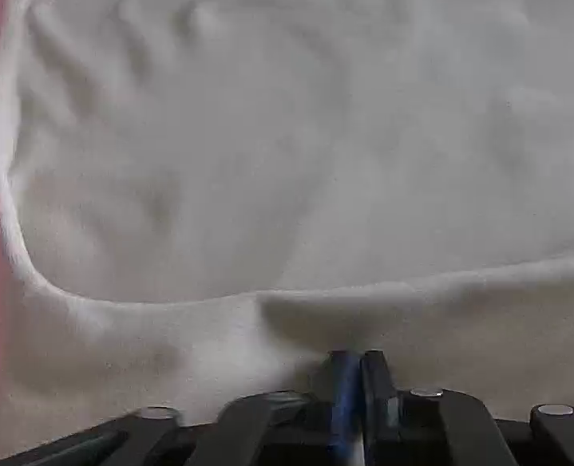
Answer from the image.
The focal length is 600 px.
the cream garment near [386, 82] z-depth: 24.1 cm
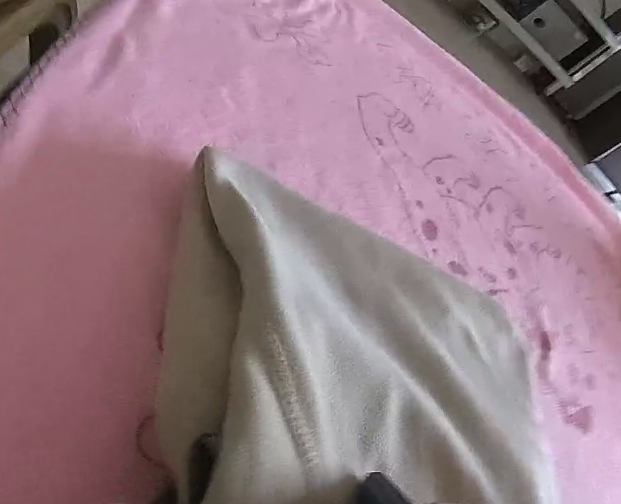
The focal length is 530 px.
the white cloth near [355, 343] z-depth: 16.7 cm
